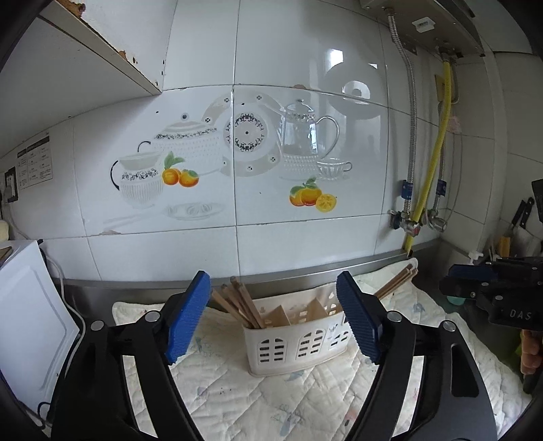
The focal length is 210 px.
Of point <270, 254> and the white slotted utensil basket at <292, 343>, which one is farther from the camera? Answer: Point <270, 254>
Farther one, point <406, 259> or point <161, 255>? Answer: Point <406, 259>
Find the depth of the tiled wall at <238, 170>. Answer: 34.7 cm
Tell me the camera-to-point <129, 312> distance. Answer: 33.4 cm
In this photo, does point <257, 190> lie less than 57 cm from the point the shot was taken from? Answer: Yes
